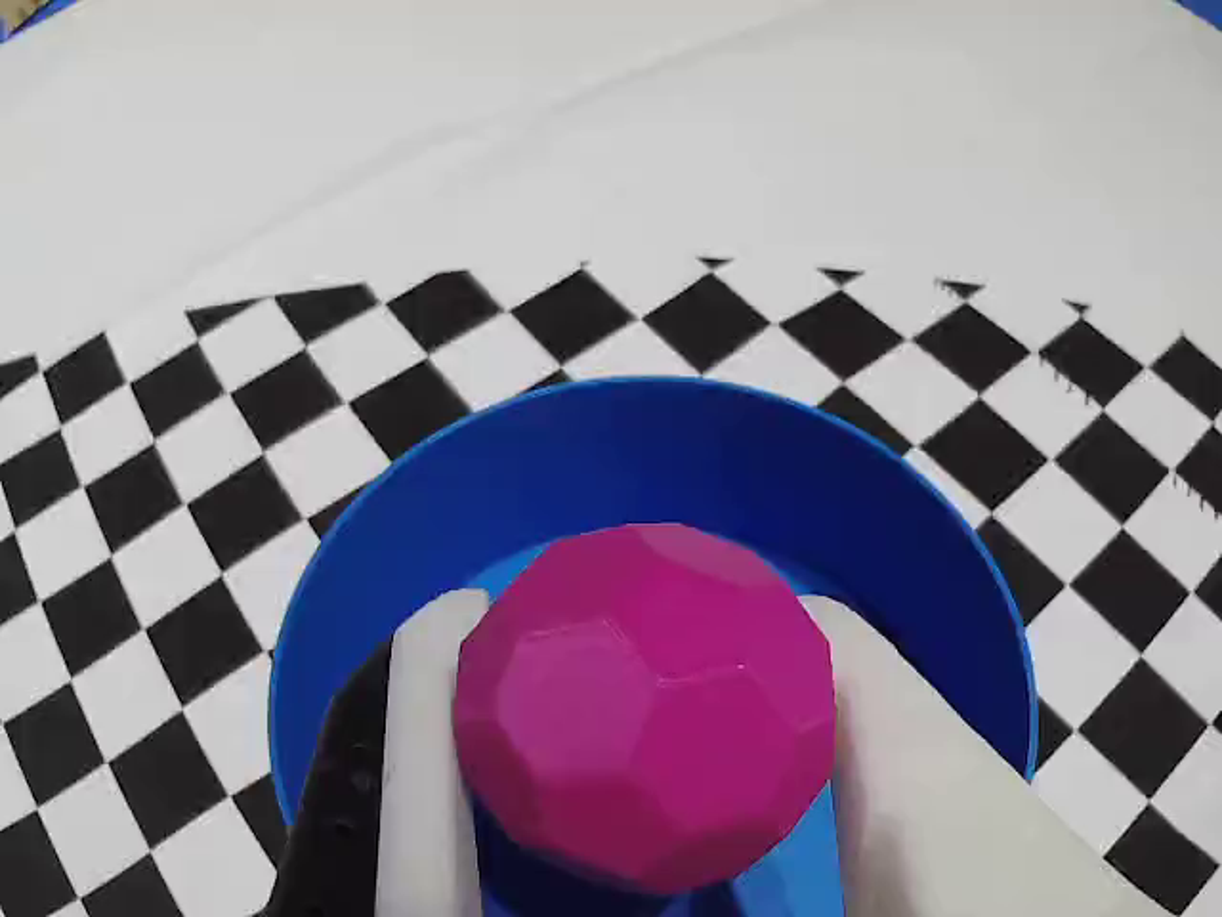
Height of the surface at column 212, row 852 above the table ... 0.0 inches
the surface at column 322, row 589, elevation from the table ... 1.4 inches
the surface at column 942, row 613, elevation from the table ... 0.8 inches
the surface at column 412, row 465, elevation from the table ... 1.5 inches
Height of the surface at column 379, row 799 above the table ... 2.7 inches
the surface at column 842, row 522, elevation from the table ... 0.7 inches
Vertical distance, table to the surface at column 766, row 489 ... 0.6 inches
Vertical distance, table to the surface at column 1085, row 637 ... 0.0 inches
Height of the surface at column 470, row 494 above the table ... 0.9 inches
